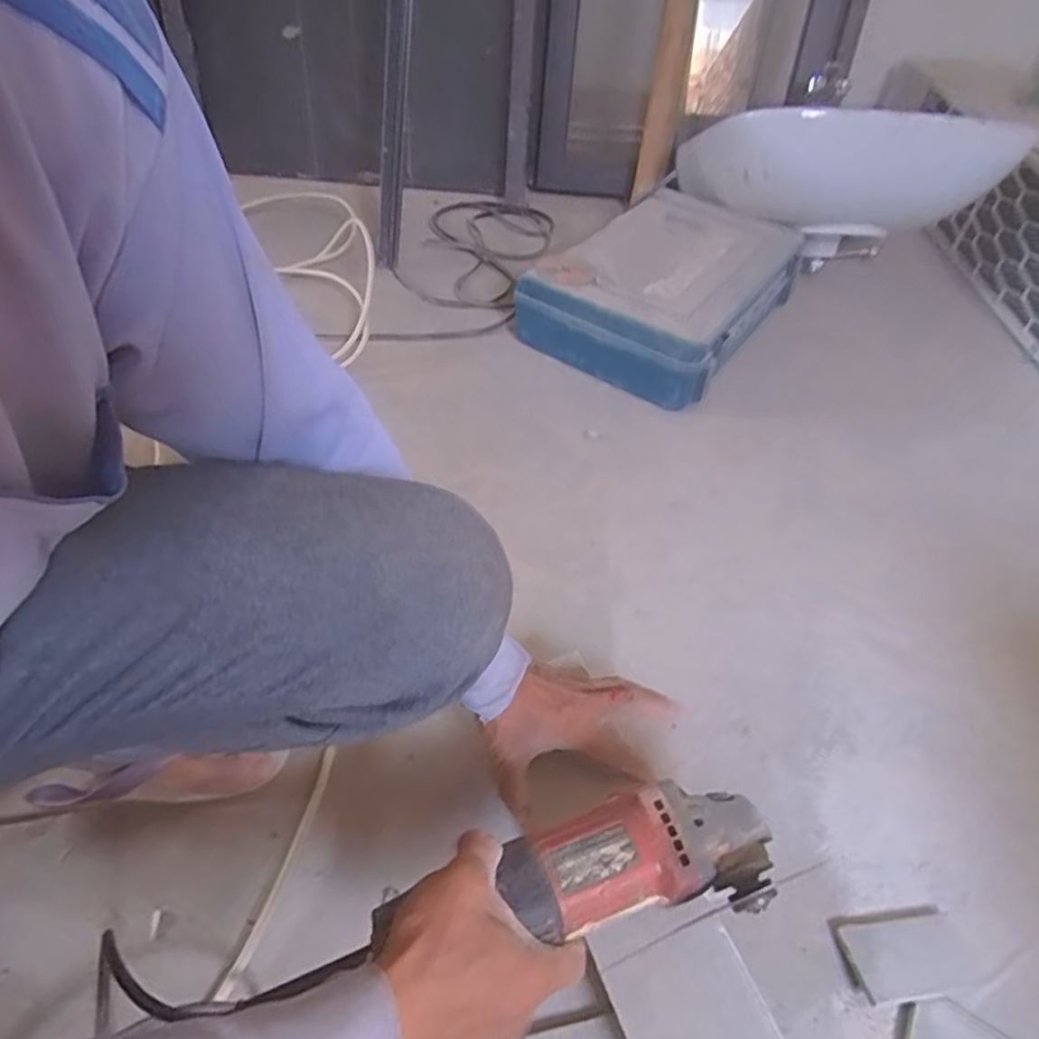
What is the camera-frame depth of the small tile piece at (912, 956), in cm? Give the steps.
Opposite edges: (844, 964), (969, 946)
Actual span parallel to the image plane ≈ 9.7 cm
Span in the image = sqrt((969 - 844)^2 + (964 - 946)^2) = 126 px
Focal length ≈ 630 px
Depth = focal length * actual span / span in the image = 630 * 9.7 / 126 = 48.5 cm
